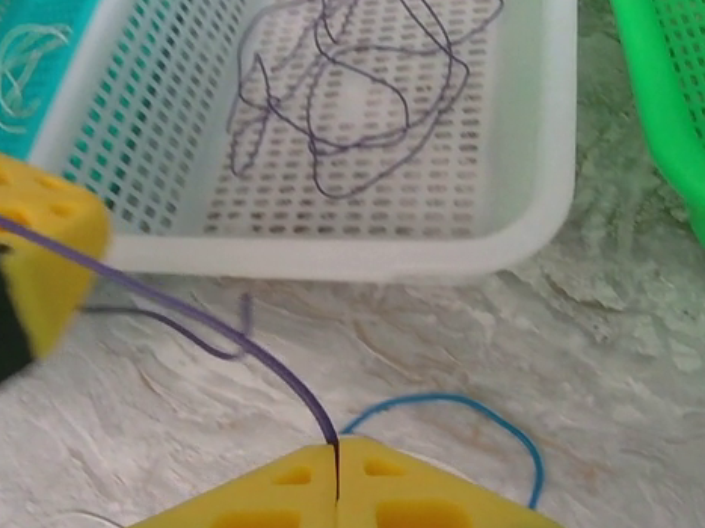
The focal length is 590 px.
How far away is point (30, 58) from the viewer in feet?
1.695

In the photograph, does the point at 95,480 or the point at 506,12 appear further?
the point at 506,12

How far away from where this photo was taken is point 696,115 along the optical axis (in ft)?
1.056

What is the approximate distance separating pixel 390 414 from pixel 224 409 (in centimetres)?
9.3

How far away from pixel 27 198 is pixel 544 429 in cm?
23.6

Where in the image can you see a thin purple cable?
(236, 337)

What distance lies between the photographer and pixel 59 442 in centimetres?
34.2

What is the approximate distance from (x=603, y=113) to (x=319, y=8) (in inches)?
8.75

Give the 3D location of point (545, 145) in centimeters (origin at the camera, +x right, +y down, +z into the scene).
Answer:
(7.3, -4.5, 22.4)

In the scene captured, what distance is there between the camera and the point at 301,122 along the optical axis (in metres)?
0.393

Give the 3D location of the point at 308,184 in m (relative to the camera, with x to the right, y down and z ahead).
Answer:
(-0.028, -0.050, 0.368)

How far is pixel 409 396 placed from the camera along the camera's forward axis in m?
0.301

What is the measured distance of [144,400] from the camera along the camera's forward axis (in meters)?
0.340

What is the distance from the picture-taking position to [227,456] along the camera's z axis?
1.023 ft

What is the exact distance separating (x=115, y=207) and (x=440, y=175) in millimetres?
189

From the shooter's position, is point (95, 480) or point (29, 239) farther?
point (95, 480)

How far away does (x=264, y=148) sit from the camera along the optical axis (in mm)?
391

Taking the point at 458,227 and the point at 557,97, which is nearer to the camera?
the point at 557,97

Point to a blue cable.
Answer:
(468, 403)
